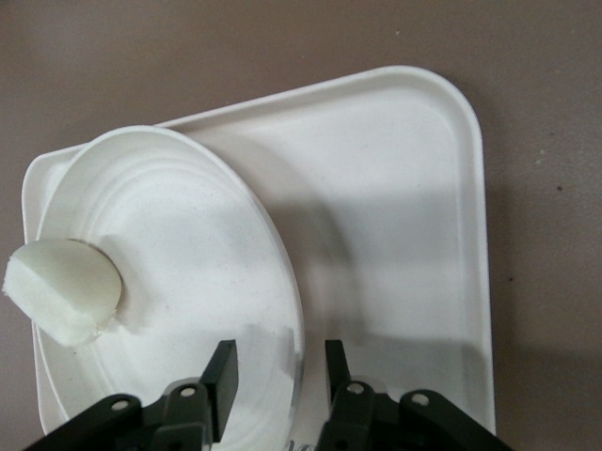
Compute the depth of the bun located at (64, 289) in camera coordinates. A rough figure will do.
About 8 inches from the camera.
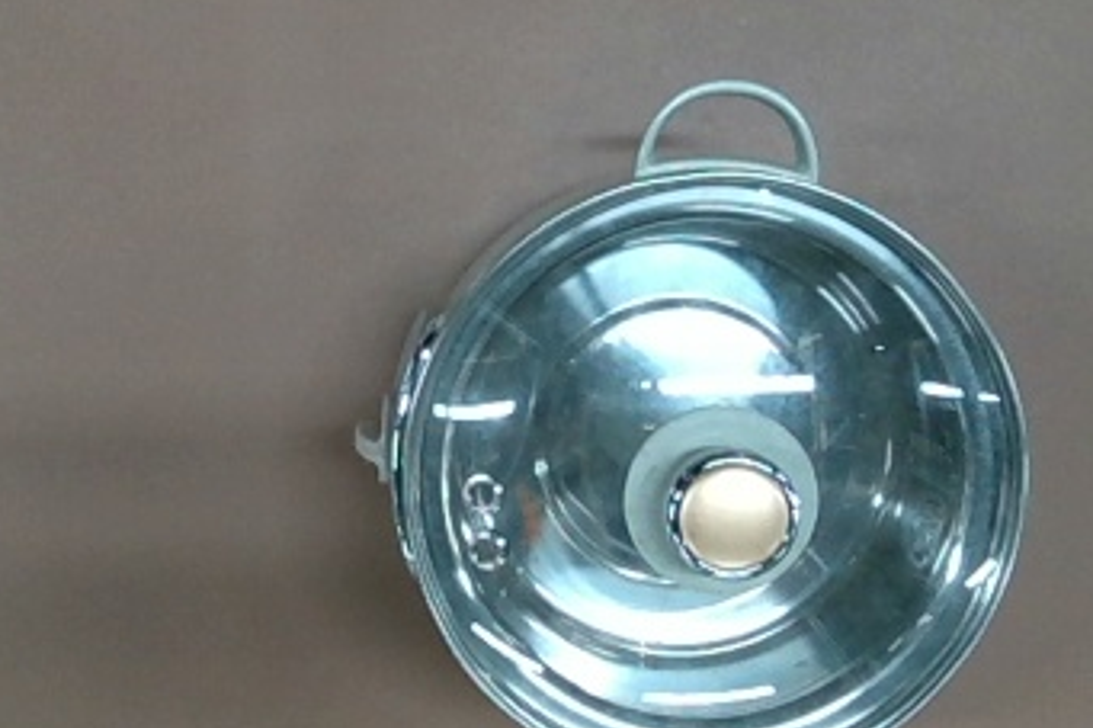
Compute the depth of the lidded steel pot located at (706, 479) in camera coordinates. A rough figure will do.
About 17 inches from the camera.
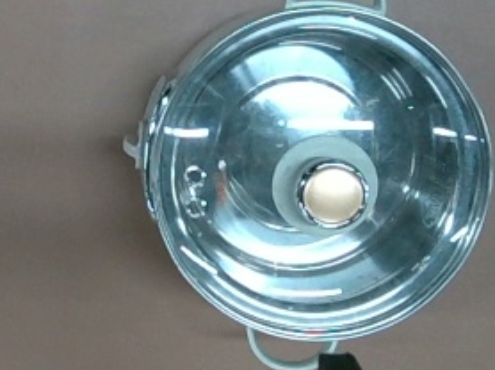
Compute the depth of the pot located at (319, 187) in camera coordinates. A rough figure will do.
About 17 inches from the camera.
